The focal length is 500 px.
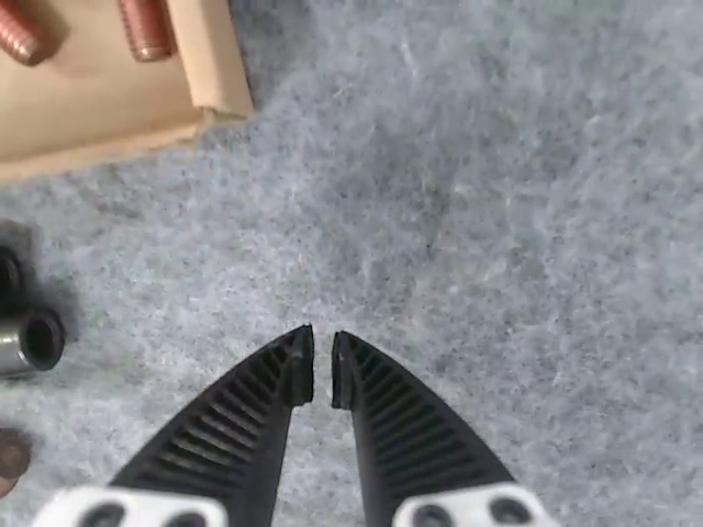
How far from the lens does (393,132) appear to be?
128mm

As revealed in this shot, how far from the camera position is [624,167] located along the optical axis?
128 millimetres

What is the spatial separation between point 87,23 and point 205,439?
0.336ft

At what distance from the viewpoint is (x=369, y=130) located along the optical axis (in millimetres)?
128

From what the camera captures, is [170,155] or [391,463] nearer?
[391,463]

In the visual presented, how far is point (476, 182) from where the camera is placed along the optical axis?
130mm

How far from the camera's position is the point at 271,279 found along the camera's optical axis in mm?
140

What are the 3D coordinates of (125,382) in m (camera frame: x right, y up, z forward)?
(-0.066, -0.037, 0.149)

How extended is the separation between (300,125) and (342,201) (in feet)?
0.073

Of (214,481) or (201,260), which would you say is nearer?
(214,481)

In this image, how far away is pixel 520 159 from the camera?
0.129 meters

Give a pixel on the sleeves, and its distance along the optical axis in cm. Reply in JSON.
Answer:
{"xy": [28, 342], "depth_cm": 13.2}

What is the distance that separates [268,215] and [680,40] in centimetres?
11.1

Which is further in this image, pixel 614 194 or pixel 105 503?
pixel 614 194

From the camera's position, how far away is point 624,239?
0.133 metres

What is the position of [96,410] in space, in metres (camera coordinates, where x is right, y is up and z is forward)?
(-0.076, -0.046, 0.151)

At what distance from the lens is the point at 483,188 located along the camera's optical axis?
0.131 metres

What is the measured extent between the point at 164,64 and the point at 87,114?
24 mm
